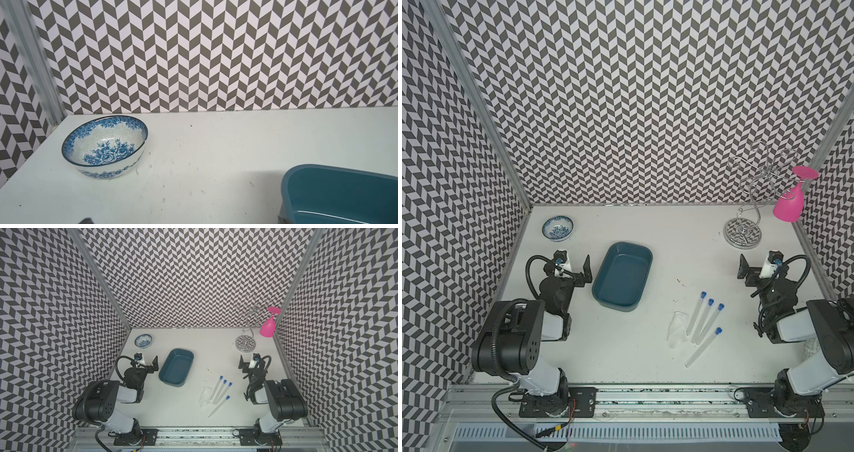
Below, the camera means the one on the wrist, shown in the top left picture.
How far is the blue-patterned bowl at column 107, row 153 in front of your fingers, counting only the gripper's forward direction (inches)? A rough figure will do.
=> roughly 8 in
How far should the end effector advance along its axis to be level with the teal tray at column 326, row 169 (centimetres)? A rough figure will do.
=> roughly 11 cm
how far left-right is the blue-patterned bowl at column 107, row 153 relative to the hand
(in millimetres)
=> left by 128 mm
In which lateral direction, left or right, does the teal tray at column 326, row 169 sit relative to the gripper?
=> right
